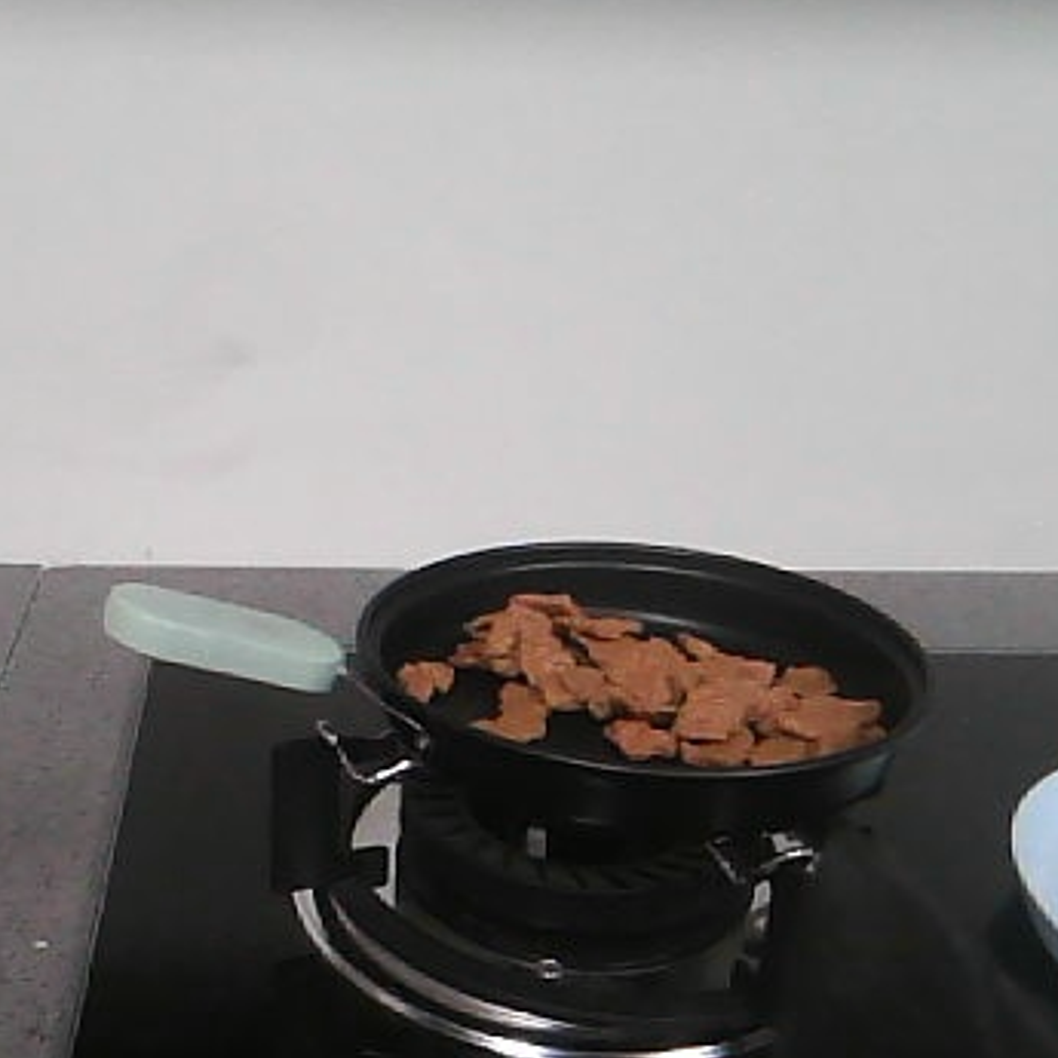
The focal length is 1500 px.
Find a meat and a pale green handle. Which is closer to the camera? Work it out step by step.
Meat: at (685, 700), depth ≈ 43.7 cm
Pale green handle: at (176, 627), depth ≈ 37.3 cm
Comparison: 37.3 < 43.7
Closer: pale green handle
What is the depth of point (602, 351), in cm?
68.0
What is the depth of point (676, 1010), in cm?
40.5
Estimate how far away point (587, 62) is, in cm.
62.4
